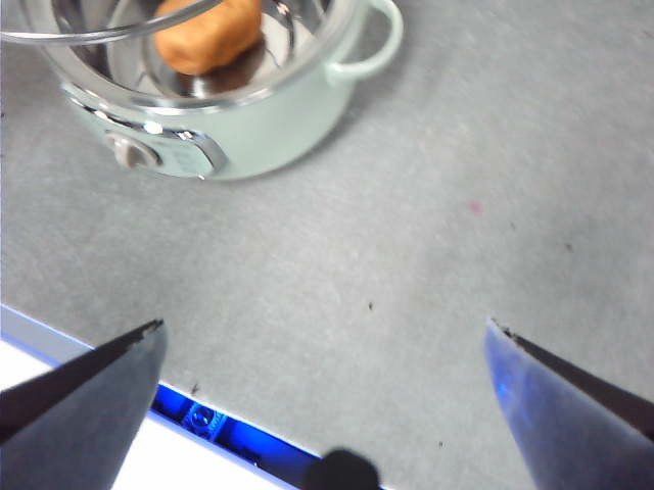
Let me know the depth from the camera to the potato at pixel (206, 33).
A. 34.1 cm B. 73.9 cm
A.
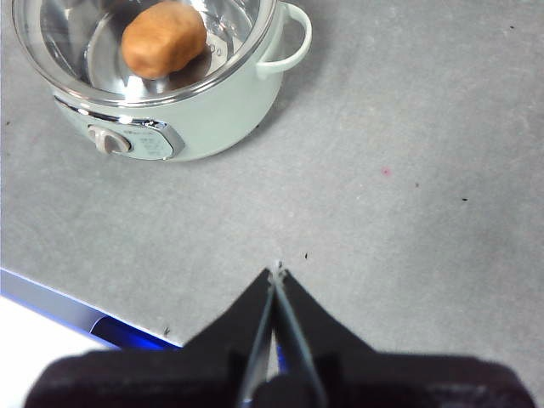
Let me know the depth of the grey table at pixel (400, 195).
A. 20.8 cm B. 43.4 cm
B.
